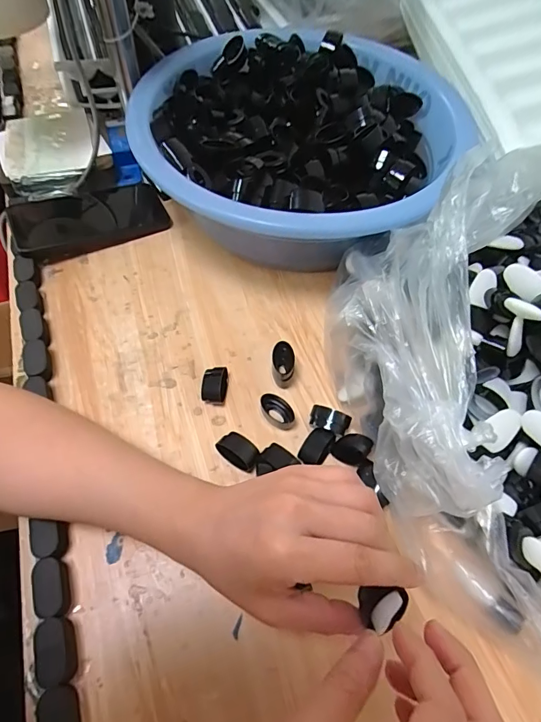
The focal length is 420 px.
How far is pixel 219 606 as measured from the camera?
0.964 ft

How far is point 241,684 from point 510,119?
546 millimetres

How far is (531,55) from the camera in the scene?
476 mm

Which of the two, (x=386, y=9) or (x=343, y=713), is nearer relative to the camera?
(x=343, y=713)

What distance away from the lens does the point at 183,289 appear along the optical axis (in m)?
0.450

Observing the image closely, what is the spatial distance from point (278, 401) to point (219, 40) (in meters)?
0.465

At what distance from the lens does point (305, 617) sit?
22.7 centimetres

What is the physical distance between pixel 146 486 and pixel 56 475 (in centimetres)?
6.2

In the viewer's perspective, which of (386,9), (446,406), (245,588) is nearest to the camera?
(245,588)

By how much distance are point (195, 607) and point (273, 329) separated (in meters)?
0.250

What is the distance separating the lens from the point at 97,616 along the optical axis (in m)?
0.289

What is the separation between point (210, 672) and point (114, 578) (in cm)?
9.1

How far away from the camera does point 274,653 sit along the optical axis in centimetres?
28.0

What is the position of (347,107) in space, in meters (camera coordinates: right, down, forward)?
(0.089, -0.295, 0.490)

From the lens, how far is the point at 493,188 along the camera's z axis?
336mm

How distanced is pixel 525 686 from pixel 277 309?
13.98 inches

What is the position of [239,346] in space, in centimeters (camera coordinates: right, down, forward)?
(-3.1, -1.4, 41.3)

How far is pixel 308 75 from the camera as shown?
0.494 metres

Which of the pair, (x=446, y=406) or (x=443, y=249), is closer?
(x=446, y=406)

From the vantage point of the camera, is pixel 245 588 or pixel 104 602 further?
pixel 104 602

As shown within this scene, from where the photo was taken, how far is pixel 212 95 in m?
0.485

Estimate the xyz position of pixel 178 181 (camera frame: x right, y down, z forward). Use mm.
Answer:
(-81, -157, 367)

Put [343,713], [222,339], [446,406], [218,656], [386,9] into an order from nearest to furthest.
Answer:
[343,713]
[446,406]
[218,656]
[222,339]
[386,9]
